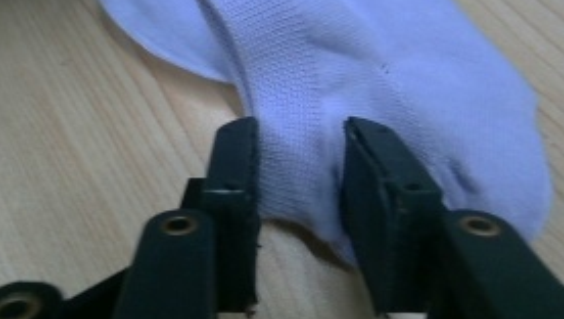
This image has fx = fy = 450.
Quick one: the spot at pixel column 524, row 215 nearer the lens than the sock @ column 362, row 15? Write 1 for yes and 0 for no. 1
